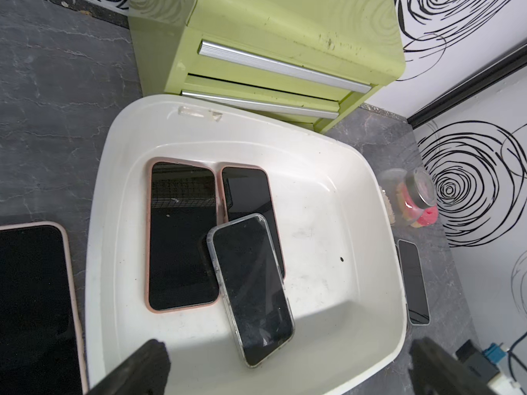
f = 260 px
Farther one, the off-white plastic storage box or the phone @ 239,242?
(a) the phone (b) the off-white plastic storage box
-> b
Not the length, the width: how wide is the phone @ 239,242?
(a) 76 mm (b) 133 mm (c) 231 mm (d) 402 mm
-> a
